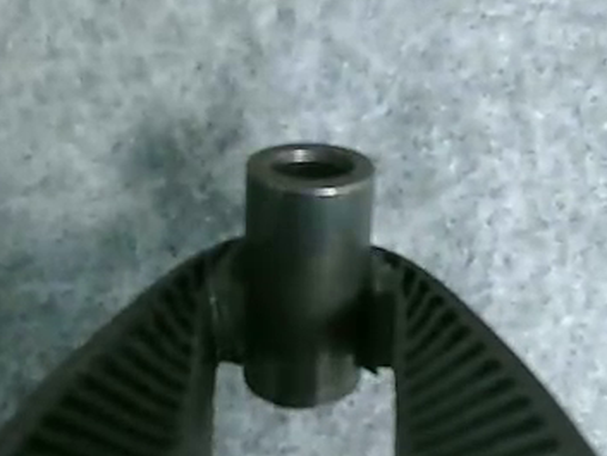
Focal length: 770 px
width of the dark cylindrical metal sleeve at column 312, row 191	1.9 cm
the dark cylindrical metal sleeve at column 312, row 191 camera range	10.5 cm
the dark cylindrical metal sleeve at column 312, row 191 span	3.8 cm
